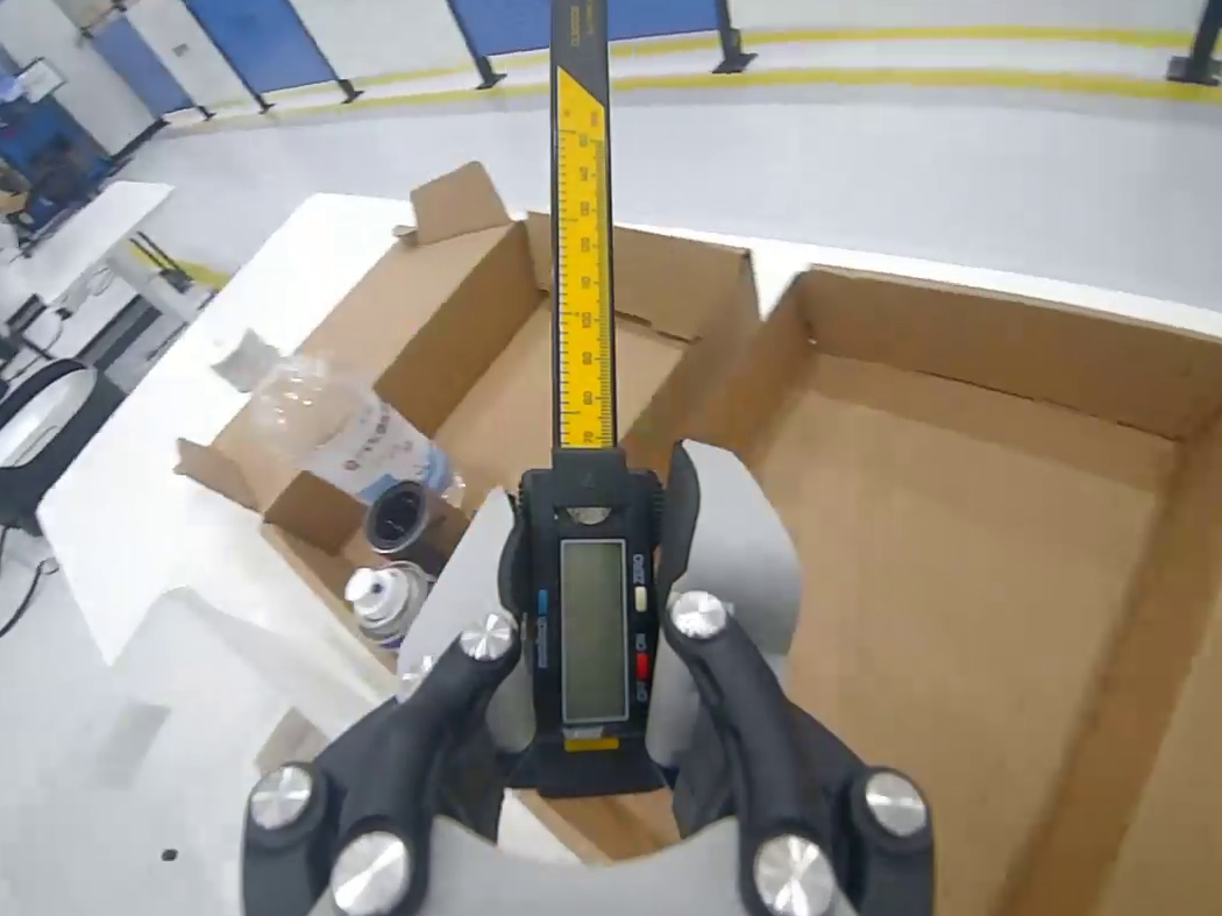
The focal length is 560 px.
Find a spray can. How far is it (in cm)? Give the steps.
Location: (386, 596)
Endpoints: (364, 635), (401, 561)
Size in the image = sqrt((401 - 364)**2 + (635 - 561)**2) = 83 px
Real size ~ 4.0 cm
Depth = focal length * real size / size in the image = 560 * 4.0 / 83 = 27.0 cm
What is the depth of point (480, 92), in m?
3.003
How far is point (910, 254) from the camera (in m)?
1.445
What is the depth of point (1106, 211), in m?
1.273
